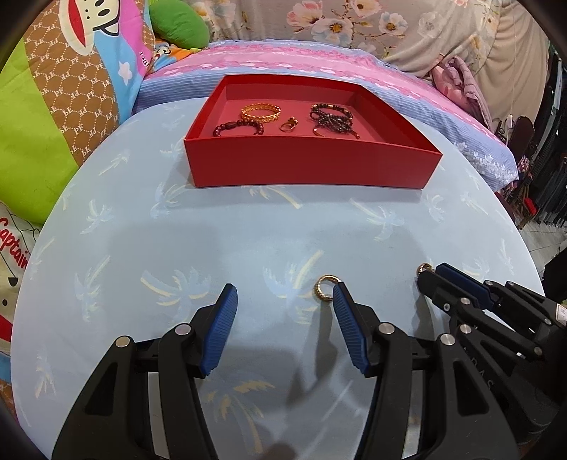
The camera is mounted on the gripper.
Please tell me the depth of the surface at (123,321) as seen from the camera. (Unit: inches) Use a full sentence. -> The range from the camera to the surface at (123,321) is 4.1 inches.
Please tell me the depth of the table at (142,248) as seen from the camera. (Unit: inches) Use a full sentence. -> The range from the camera to the table at (142,248) is 5.5 inches.
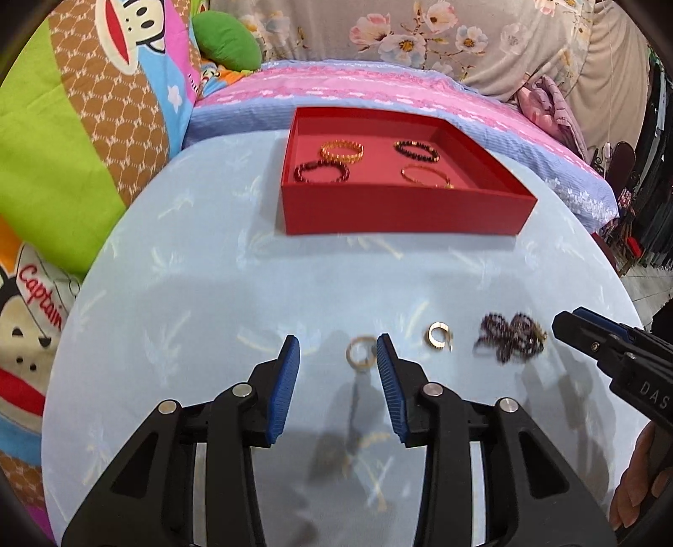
Please tell me the depth of the red tray at (403,214) as seen from the camera. (Unit: inches) Use a full sentence. -> The range from the camera to the red tray at (403,214) is 7.8 inches.
Please tell me the depth of the light blue palm-print cloth at (210,261) as seen from the camera. (Unit: inches) Use a full sentence. -> The range from the camera to the light blue palm-print cloth at (210,261) is 7.3 inches.
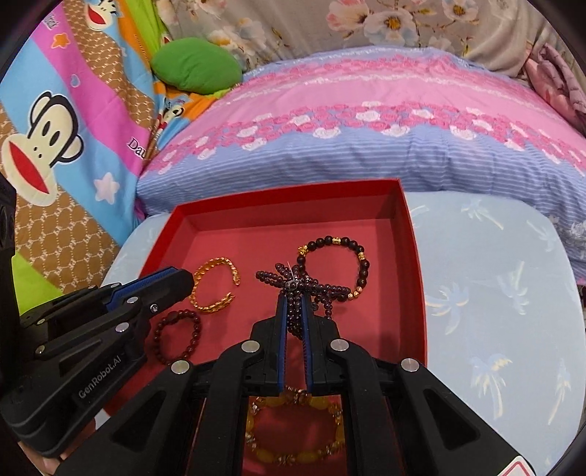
Please tell me the depth of the red tray at (413,257) as seen from the camera. (Unit: inches) Use a full sentence. -> The range from the camera to the red tray at (413,257) is 5.1 inches.
Please tell me the depth of the surface at (300,314) as seen from the camera. (Unit: inches) Use a full sentence. -> The range from the camera to the surface at (300,314) is 4.5 inches.
